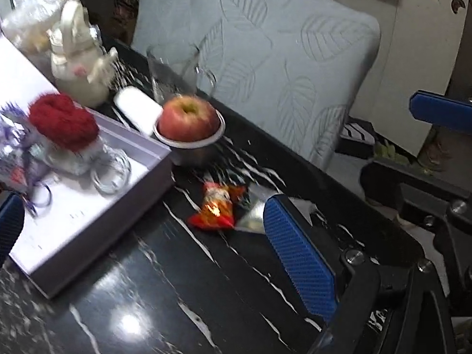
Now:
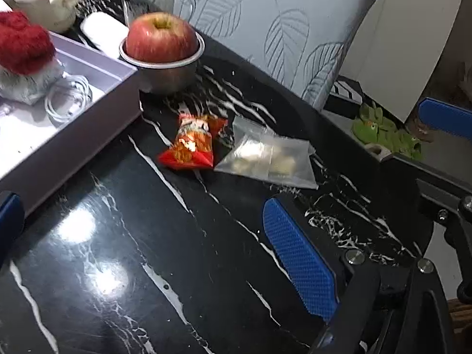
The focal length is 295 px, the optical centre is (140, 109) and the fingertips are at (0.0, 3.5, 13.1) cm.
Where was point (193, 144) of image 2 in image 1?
[217, 210]
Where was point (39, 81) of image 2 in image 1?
[85, 156]
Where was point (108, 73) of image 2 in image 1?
[145, 150]
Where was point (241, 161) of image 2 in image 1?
[256, 221]
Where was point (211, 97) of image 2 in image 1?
[231, 166]
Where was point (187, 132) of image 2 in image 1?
[212, 200]
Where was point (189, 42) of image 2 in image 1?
[212, 124]
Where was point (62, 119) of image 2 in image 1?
[107, 189]
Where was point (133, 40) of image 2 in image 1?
[166, 124]
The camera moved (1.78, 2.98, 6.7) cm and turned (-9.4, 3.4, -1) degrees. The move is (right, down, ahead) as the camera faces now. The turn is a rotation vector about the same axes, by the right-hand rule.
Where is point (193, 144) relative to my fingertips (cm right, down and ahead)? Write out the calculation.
In image 1: (217, 210)
Lens distortion: too large to triangulate
Depth by eye ≈ 25.0 cm
Right of the camera = (x - centre x) · depth / focal length = (193 - 140) · 25.0 / 295 = 4.5 cm
Down from the camera = (y - centre y) · depth / focal length = (144 - 109) · 25.0 / 295 = 3.0 cm
Offset = (right, down, depth) - fingertips = (4.5, 3.0, 25.0) - (0.0, 3.5, 13.1) = (4.5, -0.5, 11.9) cm
Between the fingers? no
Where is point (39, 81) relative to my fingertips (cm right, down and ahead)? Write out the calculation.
In image 1: (85, 156)
Lens distortion: too large to triangulate
Depth by eye ≈ 31.6 cm
Right of the camera ≈ -11.4 cm
Down from the camera ≈ -3.1 cm
Offset = (right, down, depth) - fingertips = (-11.4, -3.1, 31.6) - (0.0, 3.5, 13.1) = (-11.4, -6.6, 18.5) cm
Between the fingers? no
